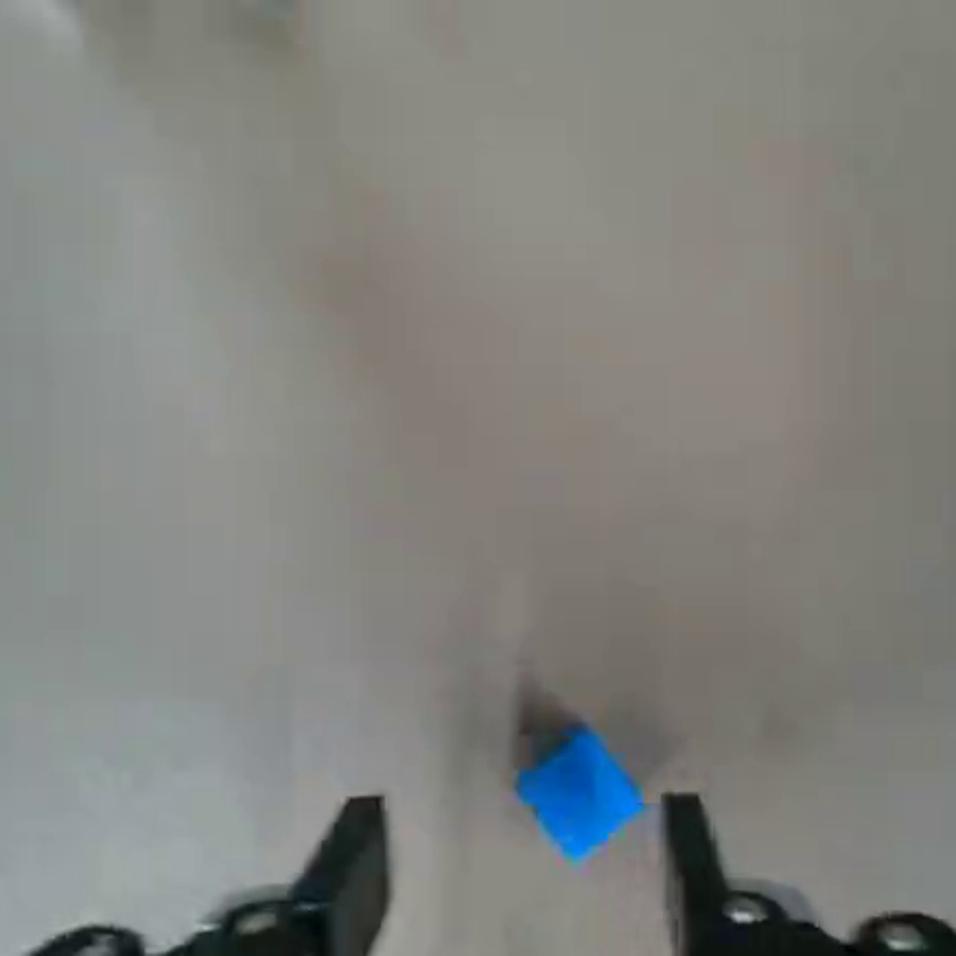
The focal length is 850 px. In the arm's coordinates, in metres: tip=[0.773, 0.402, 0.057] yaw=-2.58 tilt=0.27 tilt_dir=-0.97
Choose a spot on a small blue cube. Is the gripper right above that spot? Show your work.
Small blue cube: at (580, 793)
Going straight down, the gripper lands at: (539, 799)
Offset right in the picture ≈ 0.009 m
Offset up in the picture ≈ 0.001 m
Picture right, in the arm's axes = (cos(yaw), sin(yaw)) = (cos(-2.58), sin(-2.58)) = (-0.846, -0.533)
Picture up, in the arm's axes = (-sin(yaw), cos(yaw)) = (0.533, -0.846)
Move = offset right * picture right + offset up * picture up = 0.009 * (-0.846, -0.533) + 0.001 * (0.533, -0.846) = (-0.007, -0.006) m
New position = tip + move = (0.773, 0.402) + (-0.007, -0.006) = (0.766, 0.396) m
Distance to move = sqrt((-0.007)^2 + (-0.006)^2) = 0.009 m
Lined up (within 0.02 m)? 0.009 < 0.02, so yes
